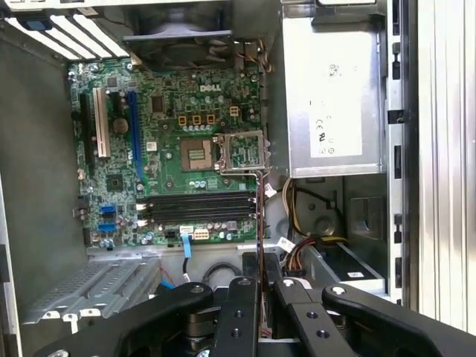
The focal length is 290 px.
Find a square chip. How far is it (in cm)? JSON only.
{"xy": [195, 150], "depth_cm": 38.4}
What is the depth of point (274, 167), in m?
0.342
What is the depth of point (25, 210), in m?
0.290
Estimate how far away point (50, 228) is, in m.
0.329
